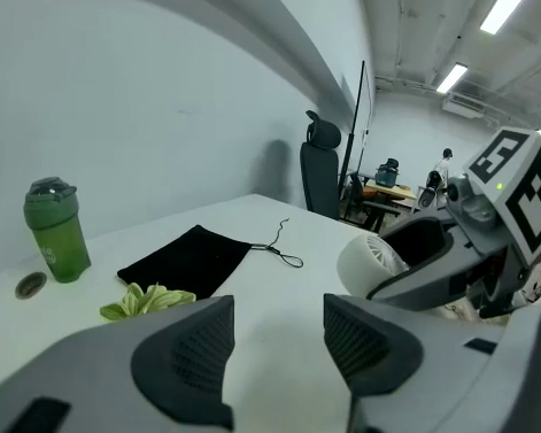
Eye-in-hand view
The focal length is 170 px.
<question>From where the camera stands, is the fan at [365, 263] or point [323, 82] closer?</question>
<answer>the fan at [365, 263]</answer>
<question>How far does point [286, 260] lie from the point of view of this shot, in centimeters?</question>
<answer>33.4 centimeters</answer>
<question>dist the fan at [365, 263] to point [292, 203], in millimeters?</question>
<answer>1197 millimeters</answer>
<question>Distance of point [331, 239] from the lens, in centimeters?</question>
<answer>43.4 centimeters</answer>
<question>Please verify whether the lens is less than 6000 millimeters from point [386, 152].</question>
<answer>yes</answer>
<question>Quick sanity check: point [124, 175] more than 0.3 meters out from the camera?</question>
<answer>yes</answer>
